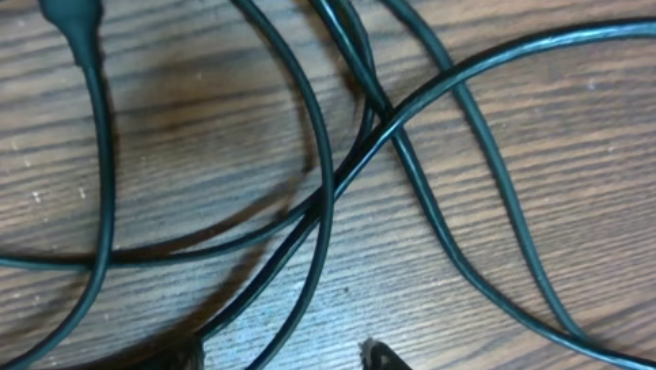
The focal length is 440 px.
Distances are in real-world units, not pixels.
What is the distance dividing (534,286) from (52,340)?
0.559 ft

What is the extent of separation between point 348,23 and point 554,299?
12.7cm

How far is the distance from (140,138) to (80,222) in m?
0.032

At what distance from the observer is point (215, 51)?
122 millimetres

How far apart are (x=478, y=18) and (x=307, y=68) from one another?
0.174 ft

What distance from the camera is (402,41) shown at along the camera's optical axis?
0.437 feet

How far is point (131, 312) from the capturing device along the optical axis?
0.453 ft

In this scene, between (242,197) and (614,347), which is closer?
(242,197)

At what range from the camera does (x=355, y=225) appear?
14.7cm

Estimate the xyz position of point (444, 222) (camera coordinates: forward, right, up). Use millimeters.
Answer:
(149, 38, -13)

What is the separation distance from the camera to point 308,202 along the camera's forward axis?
139 millimetres

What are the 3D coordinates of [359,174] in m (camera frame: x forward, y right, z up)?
(0.142, 0.010, 0.003)

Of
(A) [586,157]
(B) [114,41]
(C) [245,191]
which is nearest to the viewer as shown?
(B) [114,41]

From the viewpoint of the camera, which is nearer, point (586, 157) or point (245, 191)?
point (245, 191)

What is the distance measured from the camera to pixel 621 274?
17.9 cm

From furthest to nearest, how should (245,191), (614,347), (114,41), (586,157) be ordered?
(614,347) > (586,157) > (245,191) > (114,41)

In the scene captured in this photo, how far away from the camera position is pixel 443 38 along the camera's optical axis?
136 millimetres

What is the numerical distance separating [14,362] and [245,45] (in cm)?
12.2

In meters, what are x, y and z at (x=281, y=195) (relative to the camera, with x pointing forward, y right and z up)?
(0.138, -0.015, -0.003)

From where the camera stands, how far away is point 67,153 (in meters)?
0.120

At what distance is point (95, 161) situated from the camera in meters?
0.122

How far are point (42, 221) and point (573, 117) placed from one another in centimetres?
17.2

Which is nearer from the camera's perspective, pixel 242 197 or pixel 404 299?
pixel 242 197
